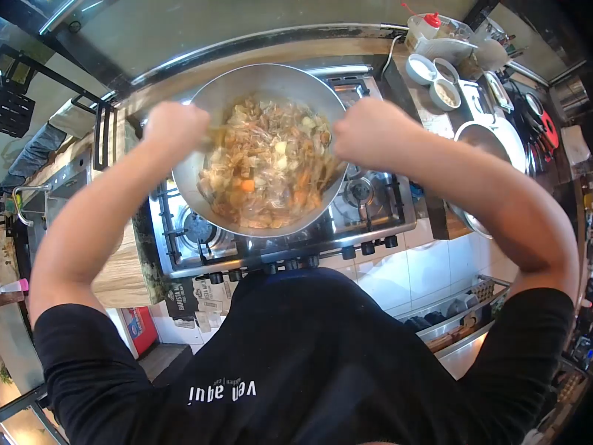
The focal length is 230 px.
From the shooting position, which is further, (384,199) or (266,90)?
(384,199)

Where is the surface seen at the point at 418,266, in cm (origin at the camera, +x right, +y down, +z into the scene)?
(87.5, 30.7, 143.9)

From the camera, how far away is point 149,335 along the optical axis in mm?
1291

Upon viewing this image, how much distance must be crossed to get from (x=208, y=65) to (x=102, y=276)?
75.7 cm

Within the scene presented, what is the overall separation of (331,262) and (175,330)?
1264 millimetres

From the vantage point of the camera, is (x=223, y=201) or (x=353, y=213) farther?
(x=353, y=213)

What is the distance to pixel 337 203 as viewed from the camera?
0.637 metres

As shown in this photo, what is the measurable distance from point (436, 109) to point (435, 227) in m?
0.379

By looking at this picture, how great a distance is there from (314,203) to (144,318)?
158.7 cm

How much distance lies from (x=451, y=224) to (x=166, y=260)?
85.9 cm

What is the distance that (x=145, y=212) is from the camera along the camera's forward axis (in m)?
0.605

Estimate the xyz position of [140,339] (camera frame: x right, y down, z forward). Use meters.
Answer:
(-1.082, 0.837, 1.173)

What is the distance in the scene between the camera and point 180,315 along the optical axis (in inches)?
56.04

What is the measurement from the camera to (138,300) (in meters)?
0.538

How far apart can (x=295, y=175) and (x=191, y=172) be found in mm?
246

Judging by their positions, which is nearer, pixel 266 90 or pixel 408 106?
pixel 266 90

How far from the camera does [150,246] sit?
0.616 meters

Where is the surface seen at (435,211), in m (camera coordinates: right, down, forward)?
(0.422, -0.033, 0.596)

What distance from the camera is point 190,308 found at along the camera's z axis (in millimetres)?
1417

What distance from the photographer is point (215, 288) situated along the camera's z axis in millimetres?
1423

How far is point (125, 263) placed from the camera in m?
0.540
